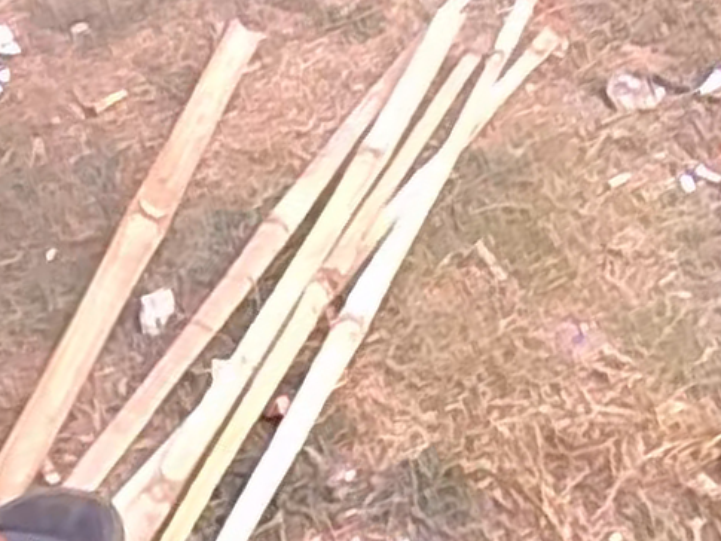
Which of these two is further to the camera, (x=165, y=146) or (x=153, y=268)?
(x=165, y=146)

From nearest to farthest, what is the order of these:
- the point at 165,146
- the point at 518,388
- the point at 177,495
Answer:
the point at 177,495 < the point at 518,388 < the point at 165,146

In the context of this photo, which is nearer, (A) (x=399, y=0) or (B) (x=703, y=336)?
(B) (x=703, y=336)

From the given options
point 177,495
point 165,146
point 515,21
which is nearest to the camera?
point 177,495

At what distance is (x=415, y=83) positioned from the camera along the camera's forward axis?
113.4cm

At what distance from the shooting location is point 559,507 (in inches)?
32.98

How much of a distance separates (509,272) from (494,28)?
1.106 ft

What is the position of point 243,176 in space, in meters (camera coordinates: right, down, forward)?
(-0.107, -0.086, 1.046)

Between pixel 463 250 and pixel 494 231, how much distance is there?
0.039 m

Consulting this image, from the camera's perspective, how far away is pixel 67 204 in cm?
103.4

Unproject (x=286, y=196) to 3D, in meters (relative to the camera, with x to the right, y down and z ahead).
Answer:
(-0.066, -0.066, 1.027)

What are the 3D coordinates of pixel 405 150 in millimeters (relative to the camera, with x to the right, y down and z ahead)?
(41, -111, 1064)

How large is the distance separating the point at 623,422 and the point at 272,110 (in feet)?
1.485

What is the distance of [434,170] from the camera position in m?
1.061

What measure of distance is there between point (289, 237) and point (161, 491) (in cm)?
26.8

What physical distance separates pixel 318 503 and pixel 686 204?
1.546 ft

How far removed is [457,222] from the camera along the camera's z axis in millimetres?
1011

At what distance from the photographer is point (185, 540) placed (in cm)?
79.2

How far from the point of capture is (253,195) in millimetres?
1030

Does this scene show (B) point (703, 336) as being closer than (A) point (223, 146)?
Yes

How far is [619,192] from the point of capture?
107.5cm

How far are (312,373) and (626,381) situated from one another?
246 mm

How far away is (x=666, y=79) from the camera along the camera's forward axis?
3.923ft
